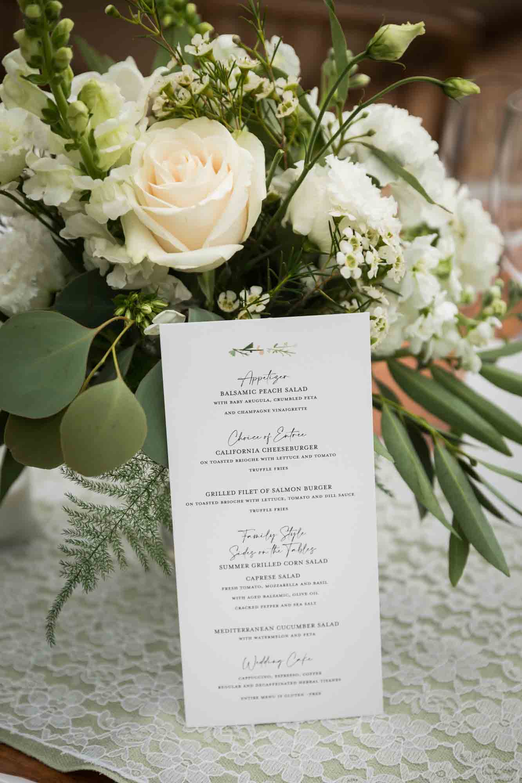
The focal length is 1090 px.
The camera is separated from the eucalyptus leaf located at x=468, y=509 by 58.3 cm.
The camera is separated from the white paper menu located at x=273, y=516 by 55.0 cm.
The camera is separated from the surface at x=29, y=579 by 69.5 cm.
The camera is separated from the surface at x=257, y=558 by 55.4 cm.
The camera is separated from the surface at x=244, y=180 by 52.7 cm.
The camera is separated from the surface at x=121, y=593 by 68.6 cm.
